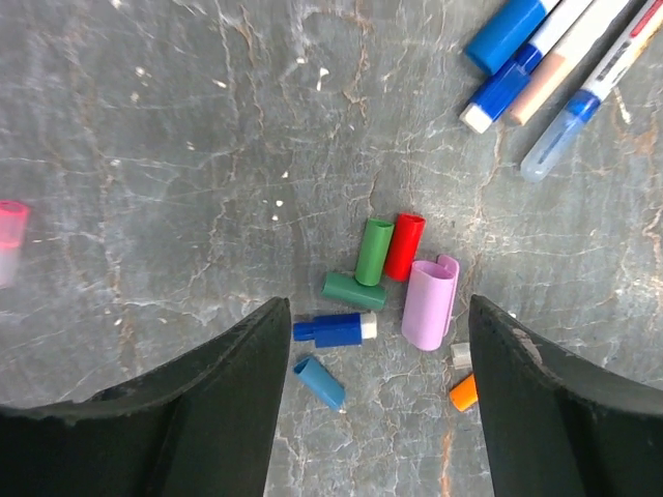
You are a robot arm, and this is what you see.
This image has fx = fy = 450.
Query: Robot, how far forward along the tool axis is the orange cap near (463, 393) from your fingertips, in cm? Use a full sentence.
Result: Moving straight along its axis, the tool tip reaches the level of the orange cap near (463, 393) after 1.3 cm.
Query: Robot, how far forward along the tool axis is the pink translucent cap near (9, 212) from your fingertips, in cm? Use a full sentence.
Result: Moving straight along its axis, the tool tip reaches the level of the pink translucent cap near (9, 212) after 5.3 cm.
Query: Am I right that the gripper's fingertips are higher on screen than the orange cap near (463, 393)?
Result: Yes.
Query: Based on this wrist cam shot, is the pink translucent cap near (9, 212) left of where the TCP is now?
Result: Yes.
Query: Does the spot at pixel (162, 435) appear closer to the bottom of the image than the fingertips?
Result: Yes.
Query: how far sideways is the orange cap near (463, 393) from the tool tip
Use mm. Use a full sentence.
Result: I need to move sideways to line up with the orange cap near (463, 393), and the move is 45 mm to the right.
